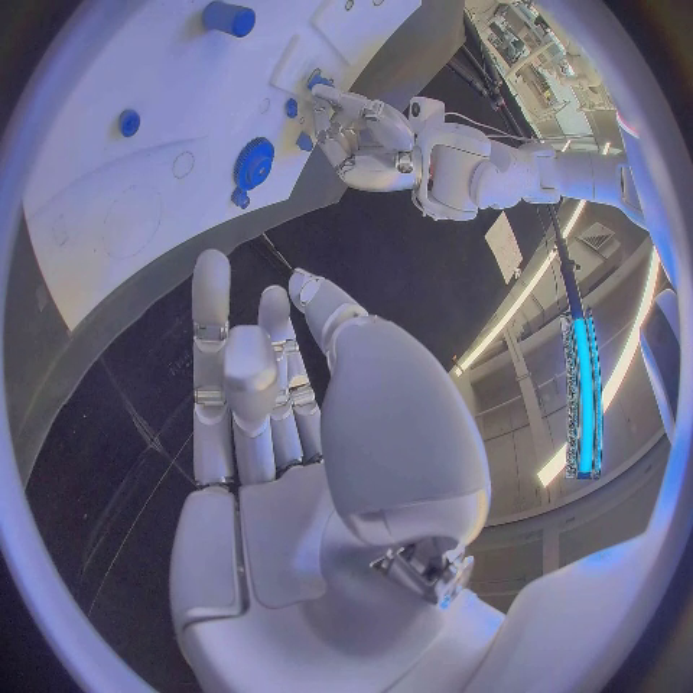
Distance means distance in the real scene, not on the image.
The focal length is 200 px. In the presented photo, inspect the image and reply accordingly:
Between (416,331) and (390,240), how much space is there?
0.424 m

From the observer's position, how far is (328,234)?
969 millimetres

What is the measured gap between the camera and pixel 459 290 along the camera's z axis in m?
0.972

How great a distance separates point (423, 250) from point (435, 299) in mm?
227

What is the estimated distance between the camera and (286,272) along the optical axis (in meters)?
0.997

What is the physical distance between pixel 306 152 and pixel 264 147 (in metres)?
0.135

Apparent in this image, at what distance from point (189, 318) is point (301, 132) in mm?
697

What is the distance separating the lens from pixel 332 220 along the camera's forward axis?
94.5cm

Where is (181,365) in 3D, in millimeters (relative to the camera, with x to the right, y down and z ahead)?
(-572, 57, 563)

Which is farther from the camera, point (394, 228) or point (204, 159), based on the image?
point (394, 228)

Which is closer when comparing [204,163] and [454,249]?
[204,163]

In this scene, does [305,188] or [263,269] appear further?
[263,269]

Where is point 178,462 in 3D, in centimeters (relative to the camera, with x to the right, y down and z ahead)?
(-54.2, 31.3, 47.4)

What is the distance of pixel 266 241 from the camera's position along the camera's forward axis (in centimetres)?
96.1

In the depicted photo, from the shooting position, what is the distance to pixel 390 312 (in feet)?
3.401

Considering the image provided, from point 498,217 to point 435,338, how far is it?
0.727m

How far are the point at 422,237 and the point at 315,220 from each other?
576 mm

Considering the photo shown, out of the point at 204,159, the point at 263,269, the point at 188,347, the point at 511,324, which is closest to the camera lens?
the point at 204,159

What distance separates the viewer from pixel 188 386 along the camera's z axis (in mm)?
565

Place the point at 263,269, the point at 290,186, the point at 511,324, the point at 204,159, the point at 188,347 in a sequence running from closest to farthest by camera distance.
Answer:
the point at 204,159 < the point at 290,186 < the point at 188,347 < the point at 263,269 < the point at 511,324

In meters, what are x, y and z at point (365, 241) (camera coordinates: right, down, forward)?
(0.139, -0.441, 0.963)

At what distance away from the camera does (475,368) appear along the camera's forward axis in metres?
2.738

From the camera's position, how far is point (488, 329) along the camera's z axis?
6.345 ft
